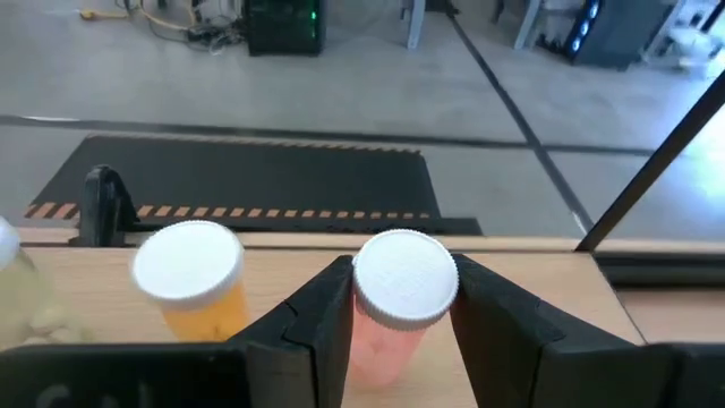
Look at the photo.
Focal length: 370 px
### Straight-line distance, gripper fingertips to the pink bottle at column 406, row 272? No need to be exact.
2 centimeters, roughly.

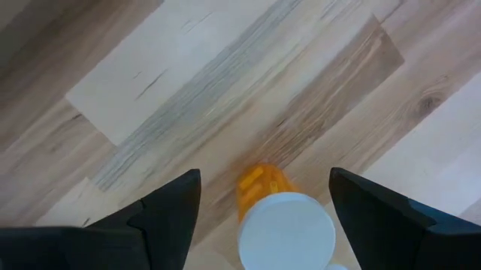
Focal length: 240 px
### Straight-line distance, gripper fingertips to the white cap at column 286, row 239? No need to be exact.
3 centimeters, roughly.

